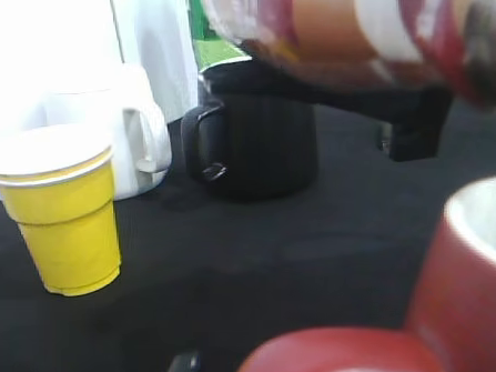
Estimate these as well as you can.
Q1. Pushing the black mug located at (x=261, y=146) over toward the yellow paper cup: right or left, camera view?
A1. left

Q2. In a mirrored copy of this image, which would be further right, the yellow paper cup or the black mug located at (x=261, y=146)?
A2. the yellow paper cup

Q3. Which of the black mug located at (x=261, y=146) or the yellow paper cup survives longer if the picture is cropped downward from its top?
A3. the yellow paper cup

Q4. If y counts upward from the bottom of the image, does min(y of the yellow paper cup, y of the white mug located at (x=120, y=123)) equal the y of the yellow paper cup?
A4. yes

